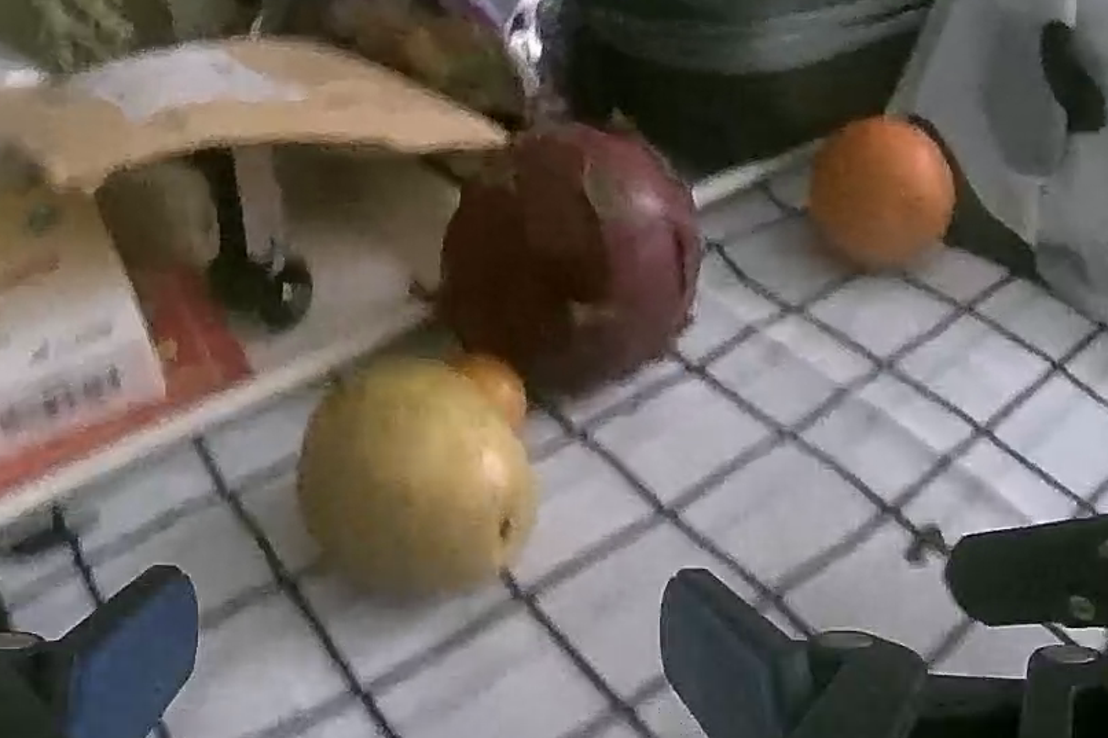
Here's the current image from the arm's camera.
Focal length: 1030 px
Find the true width of the yellow pear at pixel (415, 477). Give it in mm. Roughly is fine.
For the yellow pear at pixel (415, 477), the width is 55 mm.
Quick check: how far is the yellow pear at pixel (415, 477) from the orange at pixel (880, 191), in mm? Roughly is fine.
The distance separating the yellow pear at pixel (415, 477) and the orange at pixel (880, 191) is roughly 195 mm.
What is the depth value of the yellow pear at pixel (415, 477), in mm? Roughly is fine.
Measured from the camera, the yellow pear at pixel (415, 477) is 226 mm away.
Is the orange at pixel (880, 191) nearer to the camera than the big dark red dragon fruit at pixel (571, 260), or the other way round?
Weighing the big dark red dragon fruit at pixel (571, 260) against the orange at pixel (880, 191) for camera distance, the nearer is the big dark red dragon fruit.
